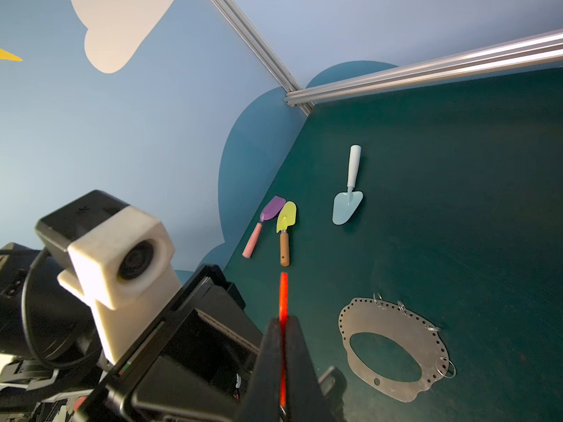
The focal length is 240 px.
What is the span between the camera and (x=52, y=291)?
0.15 m

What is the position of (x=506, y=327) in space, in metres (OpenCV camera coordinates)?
(0.284, 0.137, 0.313)

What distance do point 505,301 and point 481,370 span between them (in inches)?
3.48

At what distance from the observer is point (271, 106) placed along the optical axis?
0.81 meters

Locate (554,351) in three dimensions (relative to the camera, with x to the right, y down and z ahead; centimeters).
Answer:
(30.8, 14.8, 28.2)

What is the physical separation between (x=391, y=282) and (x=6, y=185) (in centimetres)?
79.9

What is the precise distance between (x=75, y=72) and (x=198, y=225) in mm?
460

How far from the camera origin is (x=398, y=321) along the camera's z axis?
15.60 inches

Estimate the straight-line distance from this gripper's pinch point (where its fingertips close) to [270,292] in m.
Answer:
0.53

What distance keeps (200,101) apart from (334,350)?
0.67m

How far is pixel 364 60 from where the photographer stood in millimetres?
589

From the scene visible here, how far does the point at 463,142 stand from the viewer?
0.44 metres

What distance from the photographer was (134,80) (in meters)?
0.58

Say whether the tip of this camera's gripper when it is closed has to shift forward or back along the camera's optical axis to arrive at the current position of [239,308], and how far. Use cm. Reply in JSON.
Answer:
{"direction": "forward", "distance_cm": 4.6}

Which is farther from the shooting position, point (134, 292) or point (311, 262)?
point (311, 262)

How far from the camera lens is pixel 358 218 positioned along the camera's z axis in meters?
0.53

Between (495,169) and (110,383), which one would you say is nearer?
(110,383)

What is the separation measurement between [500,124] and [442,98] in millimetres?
138

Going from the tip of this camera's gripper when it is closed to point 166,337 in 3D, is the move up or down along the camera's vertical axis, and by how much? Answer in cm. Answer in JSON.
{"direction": "down", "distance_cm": 1.8}

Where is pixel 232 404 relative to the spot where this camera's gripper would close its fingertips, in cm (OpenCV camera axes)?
(-2.0, 3.8, 1.4)

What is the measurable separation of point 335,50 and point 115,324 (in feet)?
2.32

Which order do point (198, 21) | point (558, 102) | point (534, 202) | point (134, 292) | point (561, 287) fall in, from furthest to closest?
point (198, 21)
point (558, 102)
point (534, 202)
point (561, 287)
point (134, 292)

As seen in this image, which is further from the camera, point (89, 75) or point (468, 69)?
point (89, 75)

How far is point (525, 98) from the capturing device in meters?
0.40

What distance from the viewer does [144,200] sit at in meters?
0.65

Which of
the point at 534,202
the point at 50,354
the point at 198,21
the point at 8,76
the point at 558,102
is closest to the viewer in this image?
the point at 50,354

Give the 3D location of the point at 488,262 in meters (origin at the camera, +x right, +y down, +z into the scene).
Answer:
(0.298, 0.069, 0.349)
